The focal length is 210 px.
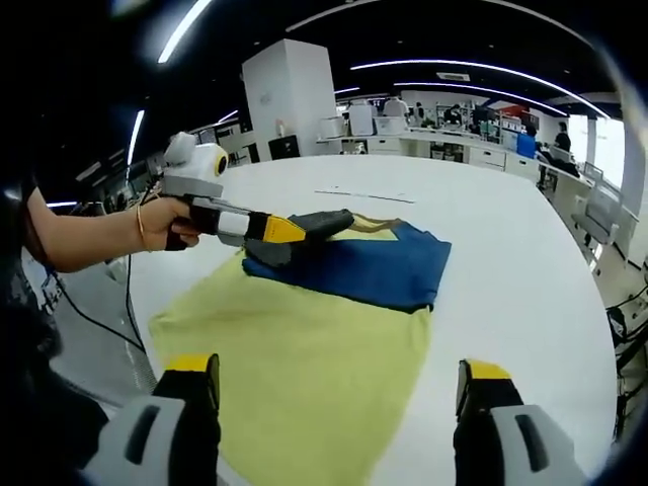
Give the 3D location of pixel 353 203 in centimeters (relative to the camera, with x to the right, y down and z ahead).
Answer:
(4.7, -13.9, 50.5)

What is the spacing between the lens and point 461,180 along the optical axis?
0.597 meters

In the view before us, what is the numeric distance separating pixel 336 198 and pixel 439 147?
4510 mm

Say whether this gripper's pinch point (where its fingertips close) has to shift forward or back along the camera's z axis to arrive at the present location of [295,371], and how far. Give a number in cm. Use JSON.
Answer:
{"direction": "forward", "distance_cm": 5.9}

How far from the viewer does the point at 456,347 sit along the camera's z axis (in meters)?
0.179

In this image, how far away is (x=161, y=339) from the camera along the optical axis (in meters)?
0.224

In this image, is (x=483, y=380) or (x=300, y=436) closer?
(x=483, y=380)

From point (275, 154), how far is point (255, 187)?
2096 millimetres

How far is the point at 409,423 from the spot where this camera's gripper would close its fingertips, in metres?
0.094

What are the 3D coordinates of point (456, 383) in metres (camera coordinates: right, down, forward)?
(0.111, 0.113, 0.150)

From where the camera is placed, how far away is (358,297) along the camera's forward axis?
254 mm

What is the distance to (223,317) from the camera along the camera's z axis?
25.3 cm

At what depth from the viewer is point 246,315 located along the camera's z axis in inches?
9.98

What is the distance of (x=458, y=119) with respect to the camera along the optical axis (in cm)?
382.5

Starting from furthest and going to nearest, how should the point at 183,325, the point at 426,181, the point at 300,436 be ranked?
the point at 426,181 → the point at 183,325 → the point at 300,436

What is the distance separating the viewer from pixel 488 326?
7.39 inches

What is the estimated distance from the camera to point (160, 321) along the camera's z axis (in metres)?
0.253

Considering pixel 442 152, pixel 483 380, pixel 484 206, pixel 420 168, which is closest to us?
pixel 483 380

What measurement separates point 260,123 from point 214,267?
3004mm

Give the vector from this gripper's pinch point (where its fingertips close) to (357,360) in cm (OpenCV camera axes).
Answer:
(1.1, 4.1, 6.2)

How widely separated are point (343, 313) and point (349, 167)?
74.7 centimetres

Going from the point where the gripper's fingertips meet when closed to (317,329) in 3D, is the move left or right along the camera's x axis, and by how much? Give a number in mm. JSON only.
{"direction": "left", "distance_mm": 30}

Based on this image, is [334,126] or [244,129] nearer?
[334,126]

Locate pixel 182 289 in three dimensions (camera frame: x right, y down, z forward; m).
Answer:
(-0.276, 0.052, 0.316)

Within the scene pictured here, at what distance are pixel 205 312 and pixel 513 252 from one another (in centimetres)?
50.9

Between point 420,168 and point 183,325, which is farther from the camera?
point 420,168

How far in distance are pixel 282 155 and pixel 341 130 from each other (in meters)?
0.818
